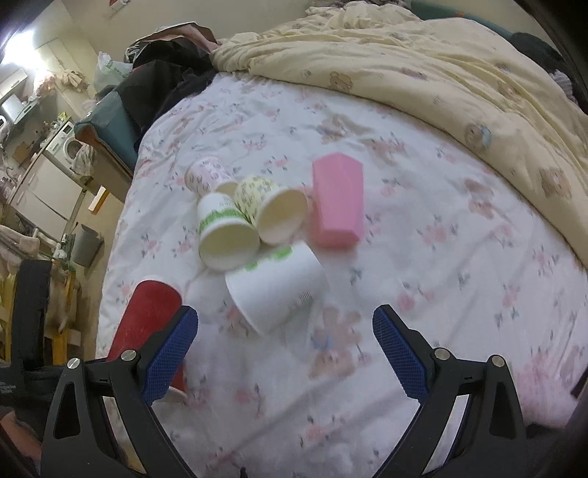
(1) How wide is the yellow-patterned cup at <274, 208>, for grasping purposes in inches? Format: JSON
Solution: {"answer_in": 2.3}
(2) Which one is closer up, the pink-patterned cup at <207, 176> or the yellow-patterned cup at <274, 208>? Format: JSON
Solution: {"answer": "yellow-patterned cup"}
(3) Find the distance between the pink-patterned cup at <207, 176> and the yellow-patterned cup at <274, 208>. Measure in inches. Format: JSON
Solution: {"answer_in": 4.8}
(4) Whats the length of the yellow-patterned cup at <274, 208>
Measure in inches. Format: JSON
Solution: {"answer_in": 3.5}
